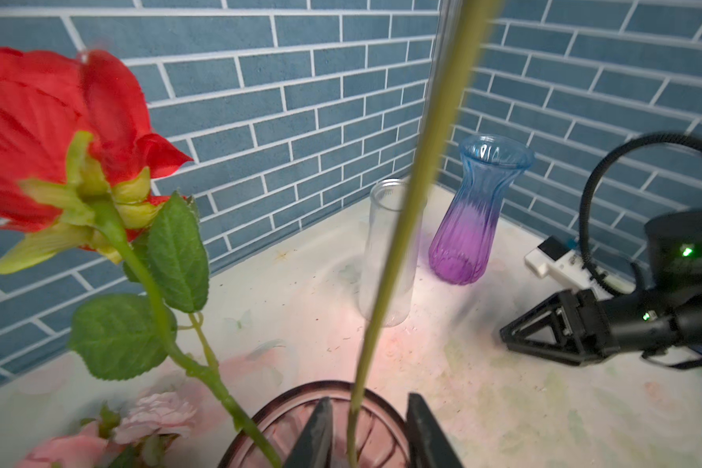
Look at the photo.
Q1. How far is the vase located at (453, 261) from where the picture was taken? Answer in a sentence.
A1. The z-distance from the camera to the vase located at (453, 261) is 18.1 inches.

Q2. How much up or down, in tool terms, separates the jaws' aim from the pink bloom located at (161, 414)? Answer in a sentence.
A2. The vertical component of the pink bloom located at (161, 414)'s offset from the gripper axis, in the wrist image, is 7.1 inches down.

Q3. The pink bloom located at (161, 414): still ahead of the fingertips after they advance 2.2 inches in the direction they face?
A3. Yes.

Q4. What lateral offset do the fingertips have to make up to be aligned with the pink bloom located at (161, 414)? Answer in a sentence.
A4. The side-to-side move that centers the gripper on the pink bloom located at (161, 414) is 8.5 inches left.

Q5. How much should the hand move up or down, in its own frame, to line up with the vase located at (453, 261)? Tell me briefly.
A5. You'd move 5.5 inches down.

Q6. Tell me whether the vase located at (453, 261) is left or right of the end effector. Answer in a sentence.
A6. To grasp the vase located at (453, 261), the jaws have to slide right.

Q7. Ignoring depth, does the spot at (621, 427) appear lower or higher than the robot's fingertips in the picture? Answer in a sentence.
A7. In the picture, the spot at (621, 427) appears lower than the robot's fingertips.

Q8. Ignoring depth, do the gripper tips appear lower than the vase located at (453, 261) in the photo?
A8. Yes.

